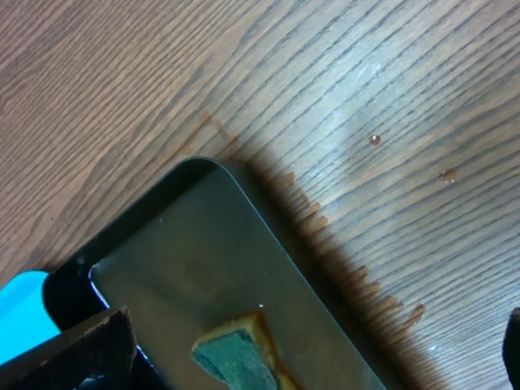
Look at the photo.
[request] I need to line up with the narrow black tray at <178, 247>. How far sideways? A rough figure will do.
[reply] 4 inches left.
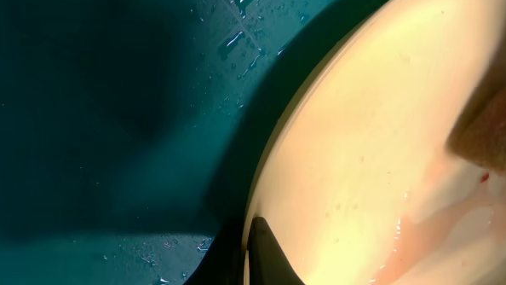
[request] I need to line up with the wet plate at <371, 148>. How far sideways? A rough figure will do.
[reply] 2 inches right.
